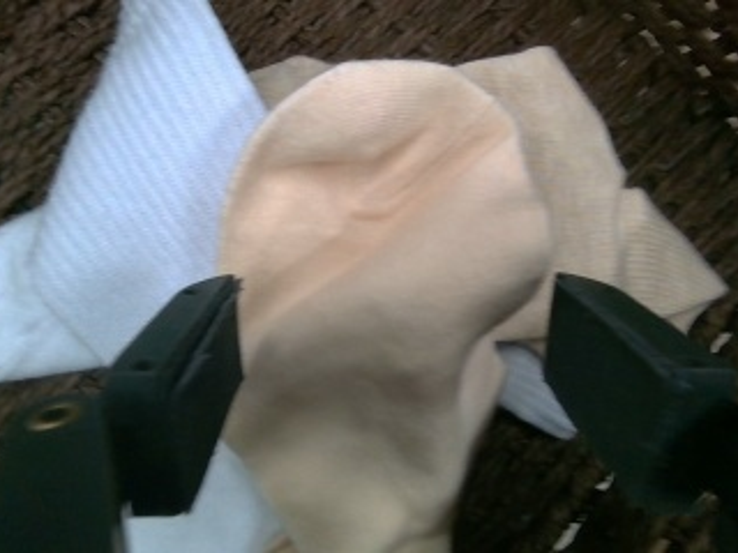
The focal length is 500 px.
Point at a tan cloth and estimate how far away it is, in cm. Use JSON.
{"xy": [395, 250], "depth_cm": 10.6}
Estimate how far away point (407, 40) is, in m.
0.167
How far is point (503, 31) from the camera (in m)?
0.174
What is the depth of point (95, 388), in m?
0.139
